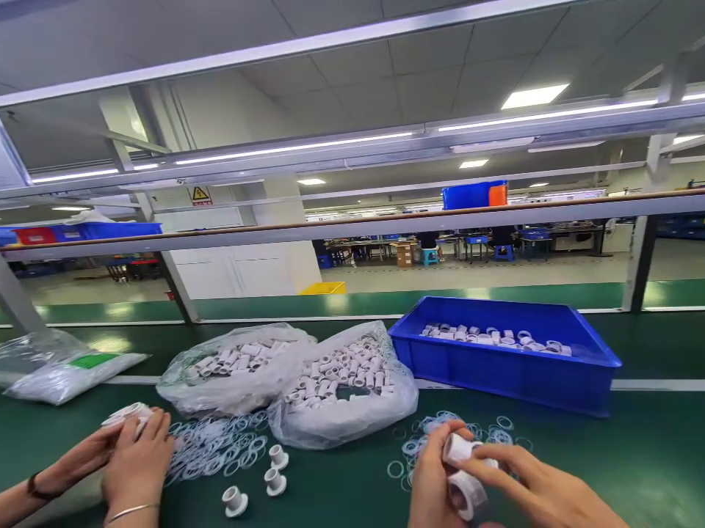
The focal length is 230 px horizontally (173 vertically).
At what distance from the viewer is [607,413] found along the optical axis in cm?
39.3

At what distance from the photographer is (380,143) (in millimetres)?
588

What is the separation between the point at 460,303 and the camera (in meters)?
0.871

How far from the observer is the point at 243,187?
225.4 cm

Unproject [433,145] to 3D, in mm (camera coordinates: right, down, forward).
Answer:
(207, -400, 559)

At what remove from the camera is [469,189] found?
1.610ft

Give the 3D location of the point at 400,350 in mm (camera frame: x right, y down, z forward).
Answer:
(133, 313, 613)

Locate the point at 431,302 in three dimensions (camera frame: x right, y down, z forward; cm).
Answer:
(31.0, 20.0, 85.7)

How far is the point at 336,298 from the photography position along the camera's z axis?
6811 mm

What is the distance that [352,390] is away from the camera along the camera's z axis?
60.2 cm

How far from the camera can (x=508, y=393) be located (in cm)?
49.0

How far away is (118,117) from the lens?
2.072 metres
